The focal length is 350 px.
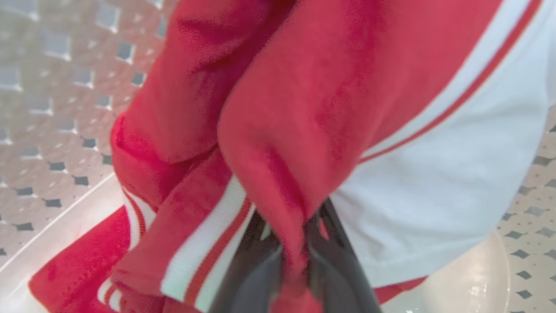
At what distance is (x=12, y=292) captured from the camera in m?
0.130

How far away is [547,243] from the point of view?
0.534ft

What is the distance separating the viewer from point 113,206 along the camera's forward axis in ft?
0.490

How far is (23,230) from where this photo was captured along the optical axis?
0.119 meters

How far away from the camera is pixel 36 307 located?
0.136m

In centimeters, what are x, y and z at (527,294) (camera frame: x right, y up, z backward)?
(13.3, -7.3, -17.4)

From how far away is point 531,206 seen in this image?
16.1 cm

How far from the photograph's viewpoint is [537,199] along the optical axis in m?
0.158

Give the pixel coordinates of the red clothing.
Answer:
(327,74)

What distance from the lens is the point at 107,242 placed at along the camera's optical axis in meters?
0.141
